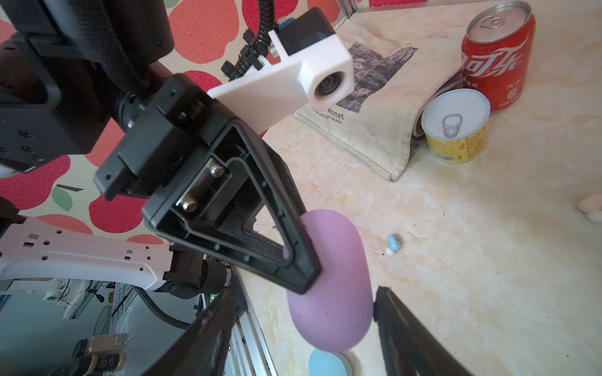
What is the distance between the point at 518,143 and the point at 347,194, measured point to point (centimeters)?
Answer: approx 24.3cm
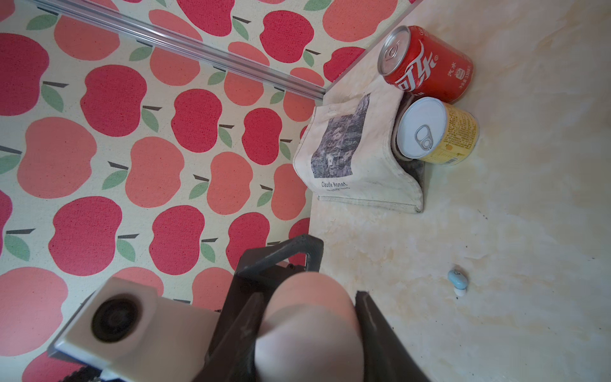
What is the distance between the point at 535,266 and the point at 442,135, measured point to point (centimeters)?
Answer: approx 15.1cm
